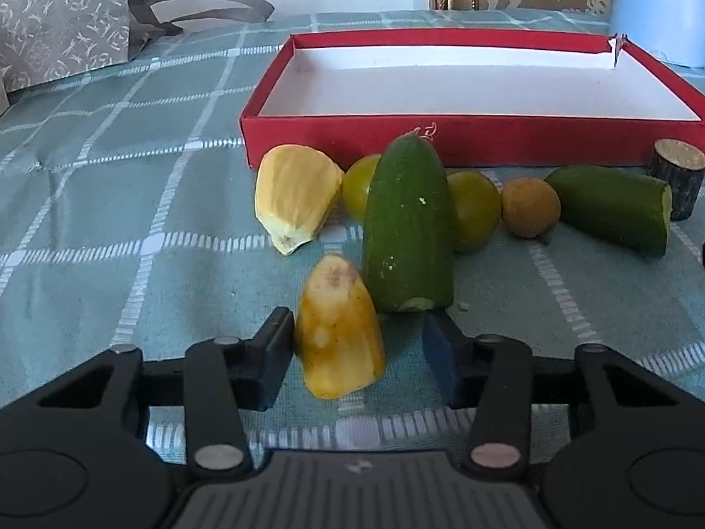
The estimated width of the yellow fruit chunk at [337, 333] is 2.5 cm.
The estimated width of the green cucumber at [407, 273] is 3.3 cm.
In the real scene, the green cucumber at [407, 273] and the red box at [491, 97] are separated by 23.3 cm, point to point.
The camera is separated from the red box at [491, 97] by 34.5 cm.
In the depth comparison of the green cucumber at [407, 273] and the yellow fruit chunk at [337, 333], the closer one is the yellow fruit chunk.
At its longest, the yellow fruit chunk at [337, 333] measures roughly 3.9 cm.
